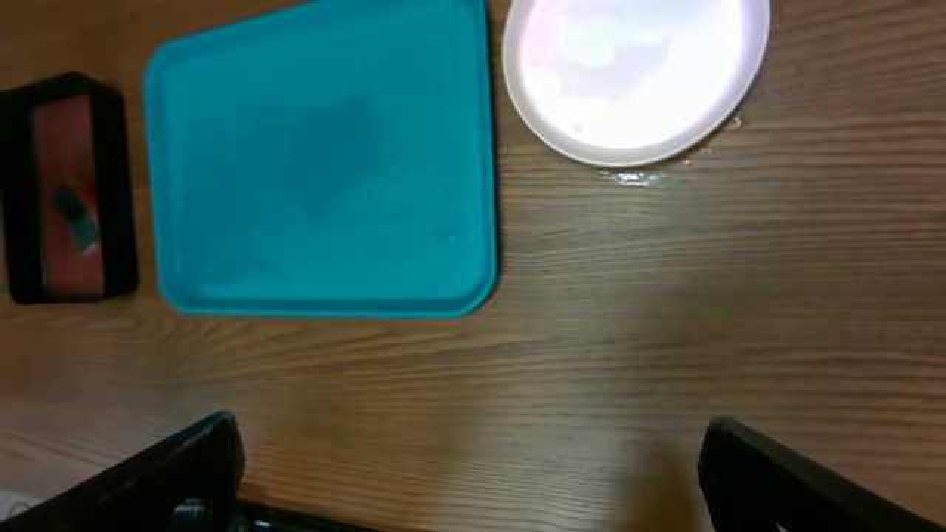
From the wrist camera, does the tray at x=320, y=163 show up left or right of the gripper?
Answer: left
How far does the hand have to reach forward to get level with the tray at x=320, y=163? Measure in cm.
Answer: about 40.4 cm
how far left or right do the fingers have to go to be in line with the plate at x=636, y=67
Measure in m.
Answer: right: 0.126 m
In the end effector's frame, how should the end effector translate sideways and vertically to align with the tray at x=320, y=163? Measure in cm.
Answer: left: 15.2 cm / down: 3.6 cm
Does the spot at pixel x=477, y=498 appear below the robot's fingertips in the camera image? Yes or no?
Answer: yes
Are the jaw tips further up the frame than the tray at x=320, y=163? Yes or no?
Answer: no
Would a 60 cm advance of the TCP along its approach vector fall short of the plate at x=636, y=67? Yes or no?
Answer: no
